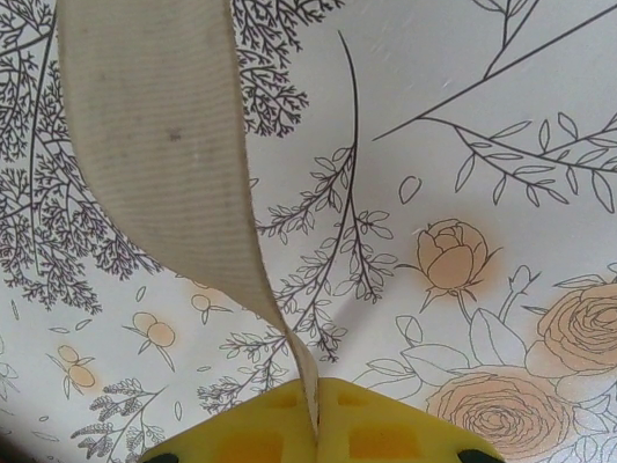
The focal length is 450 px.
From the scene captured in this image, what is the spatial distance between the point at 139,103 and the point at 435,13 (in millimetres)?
63

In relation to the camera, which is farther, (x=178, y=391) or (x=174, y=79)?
(x=178, y=391)

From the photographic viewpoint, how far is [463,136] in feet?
0.30

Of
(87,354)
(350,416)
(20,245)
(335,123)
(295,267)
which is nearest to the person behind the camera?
(350,416)

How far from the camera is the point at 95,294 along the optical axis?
0.464 ft

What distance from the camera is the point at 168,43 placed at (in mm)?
91

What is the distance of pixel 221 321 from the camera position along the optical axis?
0.13 meters

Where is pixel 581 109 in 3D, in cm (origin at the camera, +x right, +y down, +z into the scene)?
(5.1, -2.3, 8.3)

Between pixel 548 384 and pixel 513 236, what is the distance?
47 millimetres

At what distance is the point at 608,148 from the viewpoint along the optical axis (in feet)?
0.28

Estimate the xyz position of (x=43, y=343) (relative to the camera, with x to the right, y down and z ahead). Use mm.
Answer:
(-95, 40, 161)

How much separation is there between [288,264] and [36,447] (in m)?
0.17

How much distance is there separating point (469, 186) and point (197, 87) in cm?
6.1

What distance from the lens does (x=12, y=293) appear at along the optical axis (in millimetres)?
151

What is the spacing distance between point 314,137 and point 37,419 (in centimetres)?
17.9

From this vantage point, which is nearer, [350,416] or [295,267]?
[350,416]

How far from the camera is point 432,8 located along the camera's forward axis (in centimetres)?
8.1

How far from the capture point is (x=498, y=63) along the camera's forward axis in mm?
83

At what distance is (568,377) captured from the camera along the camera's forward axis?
4.54 inches

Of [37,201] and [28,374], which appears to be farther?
[28,374]

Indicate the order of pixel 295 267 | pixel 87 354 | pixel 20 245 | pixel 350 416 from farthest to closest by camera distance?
pixel 87 354 > pixel 20 245 > pixel 295 267 > pixel 350 416

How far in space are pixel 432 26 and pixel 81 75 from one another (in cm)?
7.6

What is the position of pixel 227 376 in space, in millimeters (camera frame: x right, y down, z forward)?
(-26, 47, 146)
